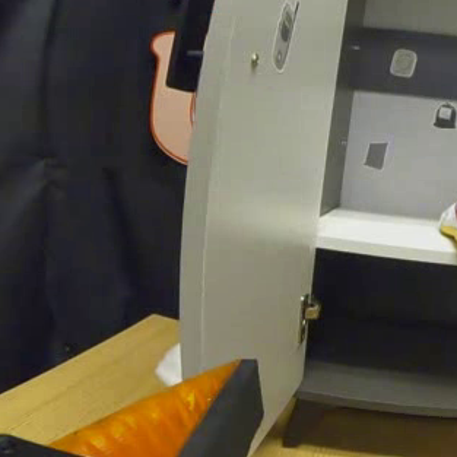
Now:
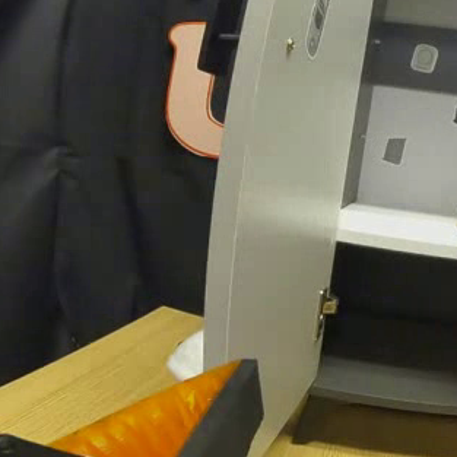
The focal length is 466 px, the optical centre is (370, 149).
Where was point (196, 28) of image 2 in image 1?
[171, 40]
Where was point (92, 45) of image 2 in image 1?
[76, 56]
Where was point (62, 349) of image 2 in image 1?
[56, 358]
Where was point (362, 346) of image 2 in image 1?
[347, 351]
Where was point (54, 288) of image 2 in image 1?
[46, 298]
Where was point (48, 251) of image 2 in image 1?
[39, 262]
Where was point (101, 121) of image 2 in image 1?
[87, 132]
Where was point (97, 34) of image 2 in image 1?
[80, 45]
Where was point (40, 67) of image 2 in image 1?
[25, 79]
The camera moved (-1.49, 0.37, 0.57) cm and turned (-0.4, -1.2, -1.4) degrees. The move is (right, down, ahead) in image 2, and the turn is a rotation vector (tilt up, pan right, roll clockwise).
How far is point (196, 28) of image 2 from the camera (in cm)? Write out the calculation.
Same point in image 1: (171, 40)
Lens distortion: too large to triangulate
Estimated depth ~ 92.5 cm
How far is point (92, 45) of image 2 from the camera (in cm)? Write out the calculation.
Same point in image 1: (76, 56)
Lens distortion: too large to triangulate
Estimated depth ~ 87.2 cm
